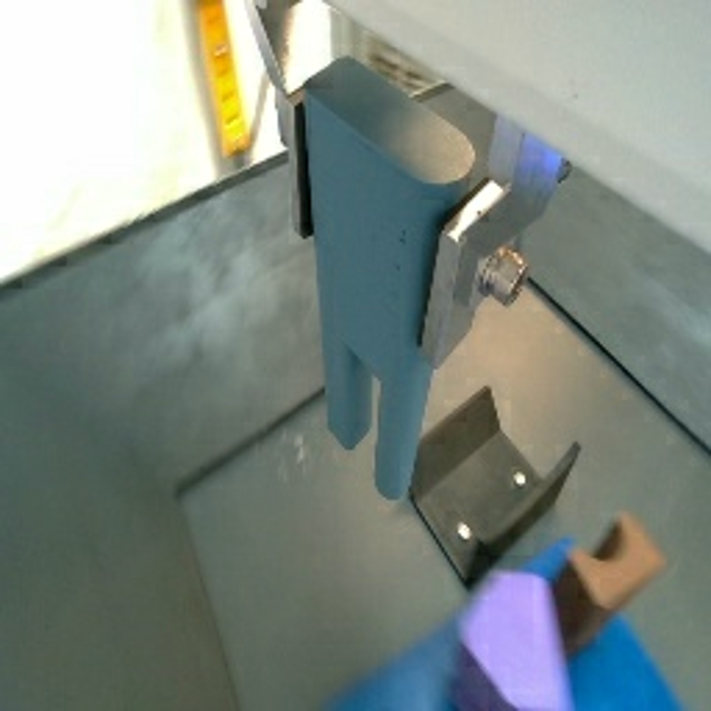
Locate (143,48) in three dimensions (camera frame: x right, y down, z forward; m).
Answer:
(-0.216, -0.246, 0.456)

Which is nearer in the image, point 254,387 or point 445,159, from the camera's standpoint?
point 445,159

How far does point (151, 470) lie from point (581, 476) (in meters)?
0.45

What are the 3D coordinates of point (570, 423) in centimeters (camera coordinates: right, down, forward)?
(24.9, 5.4, 48.3)

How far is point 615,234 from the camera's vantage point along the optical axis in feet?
1.78

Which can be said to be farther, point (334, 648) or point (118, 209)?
point (118, 209)

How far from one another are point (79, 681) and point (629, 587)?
1.136ft

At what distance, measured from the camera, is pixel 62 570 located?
32.0 cm

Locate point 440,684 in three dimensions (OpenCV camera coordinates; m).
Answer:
(0.068, 0.178, 0.315)

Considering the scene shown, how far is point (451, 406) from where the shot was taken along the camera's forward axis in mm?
503

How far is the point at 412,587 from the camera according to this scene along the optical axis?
0.40m

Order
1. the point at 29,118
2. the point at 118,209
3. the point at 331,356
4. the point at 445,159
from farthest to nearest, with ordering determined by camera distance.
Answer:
the point at 118,209
the point at 29,118
the point at 331,356
the point at 445,159

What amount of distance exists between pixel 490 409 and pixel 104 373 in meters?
0.40

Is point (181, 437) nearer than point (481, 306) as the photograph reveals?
Yes

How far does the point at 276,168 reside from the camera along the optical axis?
50.8cm

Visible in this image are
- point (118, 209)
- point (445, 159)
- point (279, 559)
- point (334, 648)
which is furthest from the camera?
point (118, 209)

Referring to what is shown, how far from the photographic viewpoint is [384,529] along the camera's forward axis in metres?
0.43

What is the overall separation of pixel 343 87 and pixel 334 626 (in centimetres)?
35.2

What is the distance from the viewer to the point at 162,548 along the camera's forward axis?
39.7 centimetres

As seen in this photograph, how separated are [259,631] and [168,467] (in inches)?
6.31

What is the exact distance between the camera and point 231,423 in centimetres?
47.6

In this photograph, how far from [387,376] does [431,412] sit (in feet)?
1.10

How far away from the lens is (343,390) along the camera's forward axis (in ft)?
0.70
